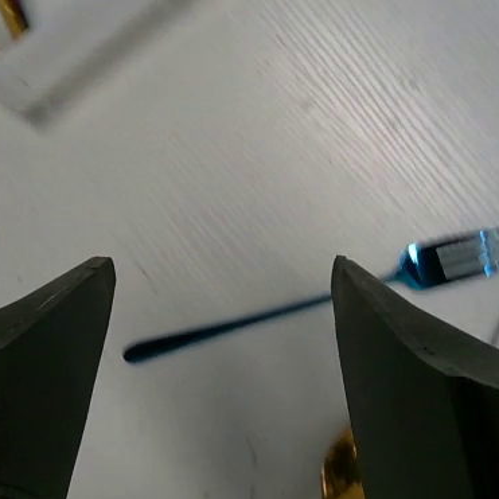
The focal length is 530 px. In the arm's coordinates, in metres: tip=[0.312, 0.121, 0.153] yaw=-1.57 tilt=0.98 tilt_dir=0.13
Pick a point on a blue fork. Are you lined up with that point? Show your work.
Blue fork: at (257, 318)
Where the gripper would land if it went straight down: (279, 265)
Error right in the picture: about -0.012 m
Error up in the picture: about -0.029 m
Picture right, in the arm's axes = (cos(yaw), sin(yaw)) = (cos(-1.57), sin(-1.57)) = (0.001, -1.000)
Picture up, in the arm's axes = (-sin(yaw), cos(yaw)) = (1.000, 0.001)
Move = error right * picture right + error up * picture up = -0.012 * (0.001, -1.000) + (-0.029) * (1.000, 0.001) = (-0.029, 0.012) m
Goal = tip + move = (0.312, 0.121) + (-0.029, 0.012) = (0.283, 0.133) m
Distance to move = sqrt((-0.029)^2 + 0.012^2) = 0.031 m
Lined up (within 0.02 m)? 0.031 >= 0.02, so no
